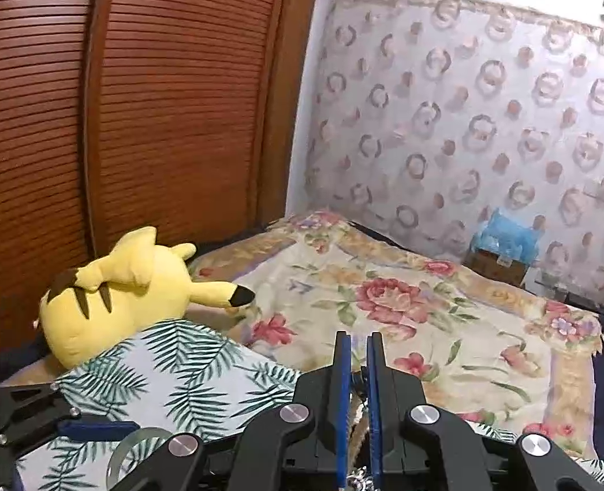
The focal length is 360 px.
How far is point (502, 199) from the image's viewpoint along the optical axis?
1756mm

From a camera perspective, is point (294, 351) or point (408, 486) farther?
point (294, 351)

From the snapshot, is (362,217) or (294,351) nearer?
(294,351)

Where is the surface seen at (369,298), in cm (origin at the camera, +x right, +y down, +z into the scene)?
(21.9, 17.3, 114.4)

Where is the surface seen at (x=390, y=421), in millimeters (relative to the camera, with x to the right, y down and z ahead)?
(20, 43, 77)

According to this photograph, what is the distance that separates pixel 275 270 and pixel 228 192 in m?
0.388

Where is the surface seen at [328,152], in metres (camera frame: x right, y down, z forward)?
(0.167, -0.614, 2.305)

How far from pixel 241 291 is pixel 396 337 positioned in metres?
0.452

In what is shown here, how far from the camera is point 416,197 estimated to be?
2041 mm

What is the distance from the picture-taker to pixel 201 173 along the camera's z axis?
1210mm

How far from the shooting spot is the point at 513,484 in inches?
2.12

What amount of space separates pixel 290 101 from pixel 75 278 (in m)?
1.898

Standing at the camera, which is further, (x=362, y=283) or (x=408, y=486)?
(x=362, y=283)

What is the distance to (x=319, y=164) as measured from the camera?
2380mm

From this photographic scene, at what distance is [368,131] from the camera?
2095mm

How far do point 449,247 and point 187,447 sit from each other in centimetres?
214.9

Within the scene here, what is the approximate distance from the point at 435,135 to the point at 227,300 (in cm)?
157.2

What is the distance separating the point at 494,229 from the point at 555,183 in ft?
1.466

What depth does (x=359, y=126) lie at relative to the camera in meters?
2.118

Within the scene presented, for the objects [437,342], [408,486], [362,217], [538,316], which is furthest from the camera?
[362,217]

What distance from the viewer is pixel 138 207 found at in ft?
3.391

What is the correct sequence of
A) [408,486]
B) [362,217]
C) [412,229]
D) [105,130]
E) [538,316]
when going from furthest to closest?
[362,217]
[412,229]
[538,316]
[105,130]
[408,486]

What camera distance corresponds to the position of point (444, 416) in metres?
0.072
